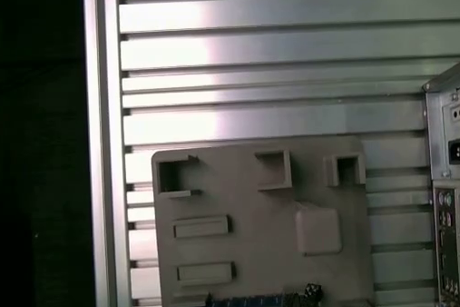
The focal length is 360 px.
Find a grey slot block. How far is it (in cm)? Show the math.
Position in the image: (215, 225)
Endpoints: (174, 229), (228, 224)
Span in the image = sqrt((228 - 174)^2 + (229 - 224)^2) = 54 px
Actual span: about 5.4 cm
Depth = focal length * actual span / span in the image = 360 * 5.4 / 54 = 36.0 cm
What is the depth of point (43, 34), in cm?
119.2
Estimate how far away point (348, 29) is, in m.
0.384
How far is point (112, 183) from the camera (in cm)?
37.3
